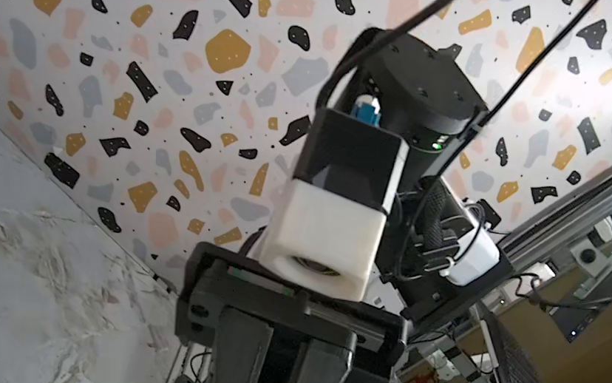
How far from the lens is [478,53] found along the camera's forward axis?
2.497ft

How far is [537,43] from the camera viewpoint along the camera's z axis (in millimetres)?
757

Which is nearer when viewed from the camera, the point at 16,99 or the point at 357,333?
the point at 357,333

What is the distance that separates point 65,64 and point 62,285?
307mm

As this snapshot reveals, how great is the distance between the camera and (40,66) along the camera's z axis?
756mm

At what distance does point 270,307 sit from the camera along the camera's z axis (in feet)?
0.668

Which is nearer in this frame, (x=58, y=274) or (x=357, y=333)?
(x=357, y=333)

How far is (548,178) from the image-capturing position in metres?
0.810

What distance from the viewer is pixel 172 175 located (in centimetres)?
80.3

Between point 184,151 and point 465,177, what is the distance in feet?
1.462

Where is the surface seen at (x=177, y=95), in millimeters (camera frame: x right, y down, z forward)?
(-189, -125, 770)

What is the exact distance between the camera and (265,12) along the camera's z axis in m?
0.743

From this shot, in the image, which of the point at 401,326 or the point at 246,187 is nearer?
the point at 401,326

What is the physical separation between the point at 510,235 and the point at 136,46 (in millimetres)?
645

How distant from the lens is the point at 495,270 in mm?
517

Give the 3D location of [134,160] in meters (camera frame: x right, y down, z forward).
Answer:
(-0.264, -0.039, 0.795)

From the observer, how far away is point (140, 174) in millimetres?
800

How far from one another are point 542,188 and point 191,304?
2.457 ft

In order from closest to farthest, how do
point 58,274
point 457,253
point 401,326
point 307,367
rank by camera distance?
point 307,367, point 401,326, point 457,253, point 58,274

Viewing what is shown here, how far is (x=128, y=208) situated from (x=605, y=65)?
0.762m

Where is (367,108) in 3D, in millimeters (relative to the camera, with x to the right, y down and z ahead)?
(30, -35, 242)

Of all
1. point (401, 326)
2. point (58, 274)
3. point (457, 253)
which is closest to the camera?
point (401, 326)

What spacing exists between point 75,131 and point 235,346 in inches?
26.78
